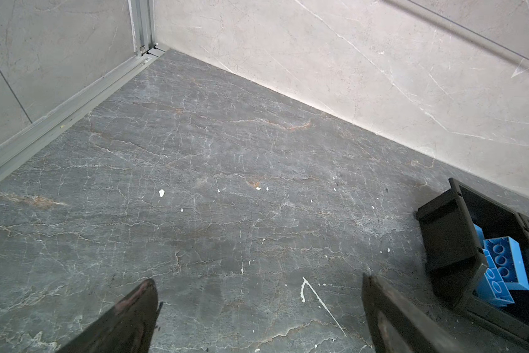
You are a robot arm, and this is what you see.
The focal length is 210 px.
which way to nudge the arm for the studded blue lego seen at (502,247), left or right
Right

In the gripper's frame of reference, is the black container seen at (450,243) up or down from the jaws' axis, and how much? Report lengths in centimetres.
12.8 centimetres down

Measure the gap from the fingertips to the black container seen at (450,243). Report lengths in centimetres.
33.9 centimetres

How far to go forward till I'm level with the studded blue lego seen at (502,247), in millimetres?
161 millimetres

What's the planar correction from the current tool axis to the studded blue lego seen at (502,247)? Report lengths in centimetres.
34.8 centimetres right, then 13.6 centimetres down

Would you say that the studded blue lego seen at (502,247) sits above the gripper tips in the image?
Yes

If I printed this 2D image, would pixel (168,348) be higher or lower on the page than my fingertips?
Lower

